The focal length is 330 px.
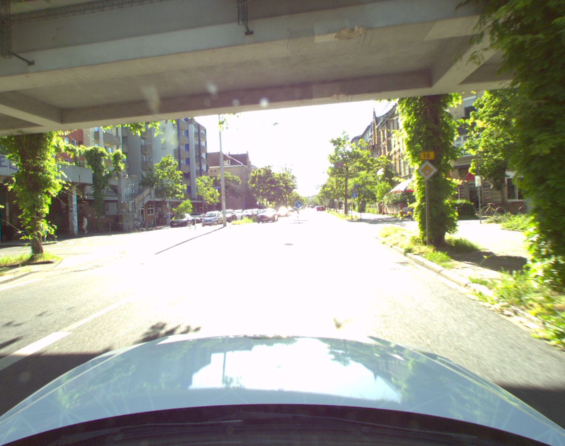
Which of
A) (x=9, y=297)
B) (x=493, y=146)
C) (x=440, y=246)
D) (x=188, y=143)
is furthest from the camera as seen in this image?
(x=188, y=143)

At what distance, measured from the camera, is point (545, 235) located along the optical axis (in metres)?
5.14

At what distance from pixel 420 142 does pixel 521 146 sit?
558 cm

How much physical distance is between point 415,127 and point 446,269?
16.3 feet

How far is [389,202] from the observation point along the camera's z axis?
35105mm

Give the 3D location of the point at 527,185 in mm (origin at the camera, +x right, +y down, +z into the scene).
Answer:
(3745, -580, 5259)

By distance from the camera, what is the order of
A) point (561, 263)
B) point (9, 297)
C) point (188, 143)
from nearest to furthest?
1. point (561, 263)
2. point (9, 297)
3. point (188, 143)

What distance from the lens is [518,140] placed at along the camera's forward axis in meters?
5.08

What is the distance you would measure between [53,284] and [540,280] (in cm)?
948

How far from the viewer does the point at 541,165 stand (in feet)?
16.3

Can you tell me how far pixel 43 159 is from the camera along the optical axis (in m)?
11.6

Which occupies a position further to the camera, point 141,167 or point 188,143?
point 188,143

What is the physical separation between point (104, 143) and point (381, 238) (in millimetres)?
45308

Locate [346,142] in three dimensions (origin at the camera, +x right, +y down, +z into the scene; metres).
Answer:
(7.29, -9.21, 37.60)

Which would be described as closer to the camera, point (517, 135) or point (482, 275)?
point (517, 135)

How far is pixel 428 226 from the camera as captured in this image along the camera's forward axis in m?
10.4

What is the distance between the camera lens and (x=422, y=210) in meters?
10.6

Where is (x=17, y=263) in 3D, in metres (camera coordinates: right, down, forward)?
(-9.74, 1.45, 11.38)

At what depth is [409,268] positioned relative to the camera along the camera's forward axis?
8018 mm

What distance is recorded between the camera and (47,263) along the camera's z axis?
1143cm

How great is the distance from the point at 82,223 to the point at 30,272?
98.6 feet

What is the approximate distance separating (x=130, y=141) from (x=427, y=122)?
178ft

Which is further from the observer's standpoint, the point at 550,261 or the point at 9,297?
the point at 9,297
